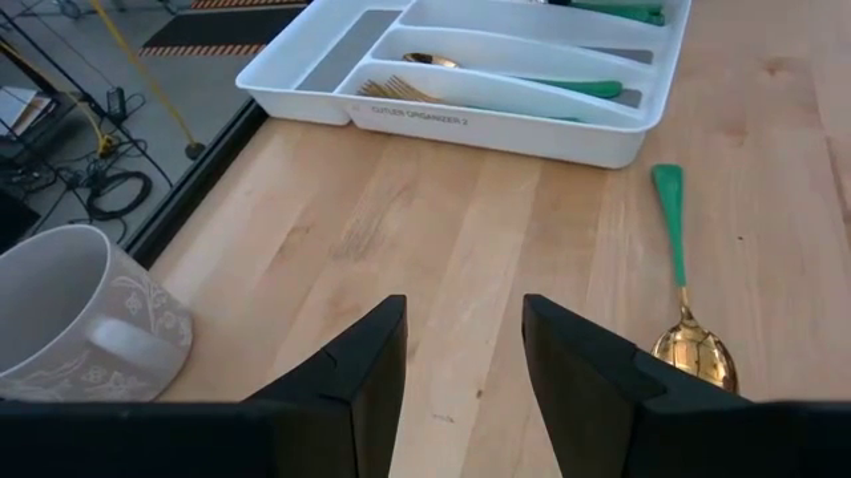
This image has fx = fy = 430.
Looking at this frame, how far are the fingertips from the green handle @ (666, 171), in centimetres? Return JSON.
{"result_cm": 26.4}
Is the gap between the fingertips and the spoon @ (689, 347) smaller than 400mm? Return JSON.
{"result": true}
